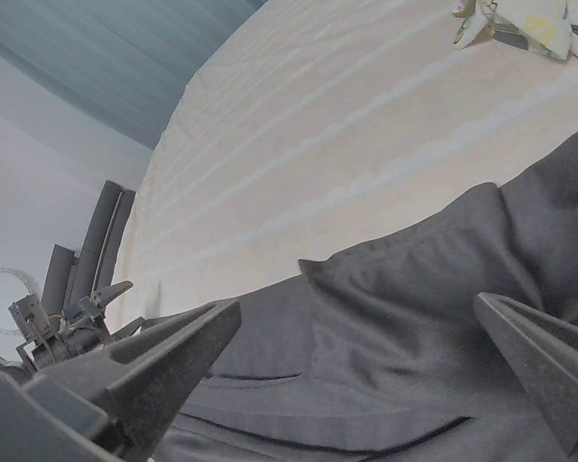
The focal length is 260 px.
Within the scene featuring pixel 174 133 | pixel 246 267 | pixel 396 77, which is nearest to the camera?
pixel 396 77

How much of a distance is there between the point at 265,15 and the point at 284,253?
33.30 inches

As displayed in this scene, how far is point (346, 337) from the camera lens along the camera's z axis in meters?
0.16

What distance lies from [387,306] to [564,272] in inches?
3.85

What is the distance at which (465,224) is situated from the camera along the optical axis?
0.12 metres

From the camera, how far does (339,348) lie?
16.5cm

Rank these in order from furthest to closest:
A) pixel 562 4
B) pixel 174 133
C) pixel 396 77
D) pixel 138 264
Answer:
pixel 174 133 > pixel 138 264 > pixel 396 77 > pixel 562 4

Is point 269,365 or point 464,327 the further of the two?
point 269,365

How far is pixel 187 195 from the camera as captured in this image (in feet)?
1.62

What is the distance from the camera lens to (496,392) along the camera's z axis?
0.09 m

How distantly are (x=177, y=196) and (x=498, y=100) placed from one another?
0.57 m

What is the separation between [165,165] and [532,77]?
887 millimetres

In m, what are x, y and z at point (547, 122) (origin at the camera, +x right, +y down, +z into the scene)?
(0.149, -0.057, 0.092)

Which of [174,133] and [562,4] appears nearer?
[562,4]

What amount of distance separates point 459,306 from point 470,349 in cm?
2.3

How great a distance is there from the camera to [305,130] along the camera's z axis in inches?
10.62

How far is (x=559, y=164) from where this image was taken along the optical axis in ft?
0.24

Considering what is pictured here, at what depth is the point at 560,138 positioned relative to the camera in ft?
0.28

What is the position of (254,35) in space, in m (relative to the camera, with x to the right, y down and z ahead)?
(-0.131, -0.569, 0.640)

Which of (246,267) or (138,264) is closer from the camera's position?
(246,267)

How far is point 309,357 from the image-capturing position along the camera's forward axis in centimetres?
18.2

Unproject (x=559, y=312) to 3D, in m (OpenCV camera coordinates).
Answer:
(0.115, 0.045, 0.075)

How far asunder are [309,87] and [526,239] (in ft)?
0.95
